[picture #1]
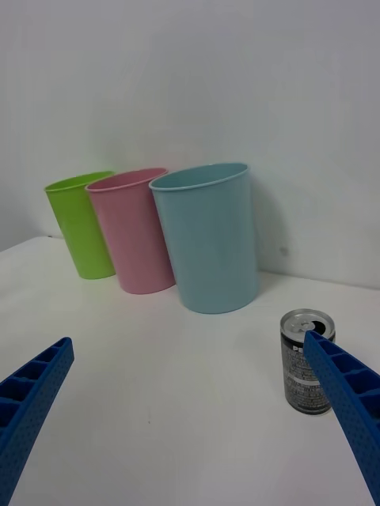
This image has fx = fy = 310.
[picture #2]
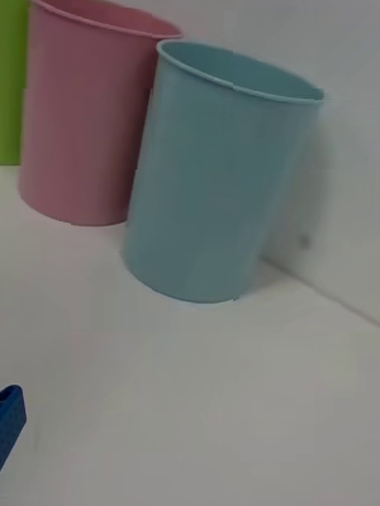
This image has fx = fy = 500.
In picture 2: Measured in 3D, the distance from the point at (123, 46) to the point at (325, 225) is 28.7 cm.
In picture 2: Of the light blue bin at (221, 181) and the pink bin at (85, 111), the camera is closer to the light blue bin.
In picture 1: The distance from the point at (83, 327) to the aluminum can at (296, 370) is 38.7 cm.
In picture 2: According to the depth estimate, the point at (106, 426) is 35.9 cm from the camera.
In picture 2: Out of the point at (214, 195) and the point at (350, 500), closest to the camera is the point at (350, 500).
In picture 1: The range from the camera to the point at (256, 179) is 55.0 cm.
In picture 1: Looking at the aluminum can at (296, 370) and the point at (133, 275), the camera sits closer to the aluminum can at (296, 370).
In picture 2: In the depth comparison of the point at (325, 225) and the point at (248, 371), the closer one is the point at (248, 371).
